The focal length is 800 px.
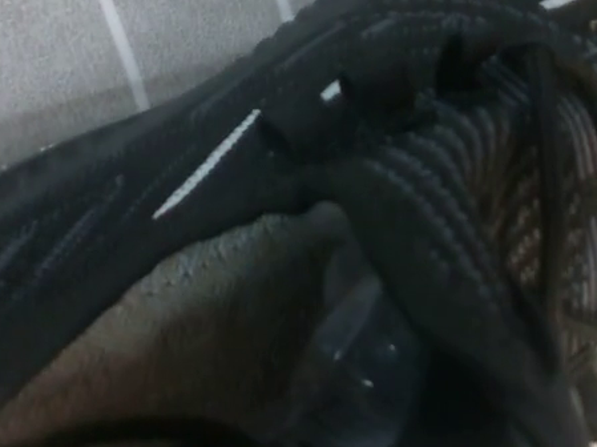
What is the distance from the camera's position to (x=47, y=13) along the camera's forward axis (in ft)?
0.574

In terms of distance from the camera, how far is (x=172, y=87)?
0.184m

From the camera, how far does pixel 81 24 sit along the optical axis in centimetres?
17.7

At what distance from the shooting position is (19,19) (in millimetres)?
173

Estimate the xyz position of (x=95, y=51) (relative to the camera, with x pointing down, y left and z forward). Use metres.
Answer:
(-0.038, 0.045, 0.178)

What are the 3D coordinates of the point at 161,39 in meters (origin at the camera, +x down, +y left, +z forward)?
(-0.042, 0.031, 0.182)

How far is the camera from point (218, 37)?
0.186 m

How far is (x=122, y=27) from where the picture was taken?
18.0 cm

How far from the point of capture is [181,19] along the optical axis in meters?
0.183

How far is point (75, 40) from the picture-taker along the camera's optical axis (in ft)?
0.580
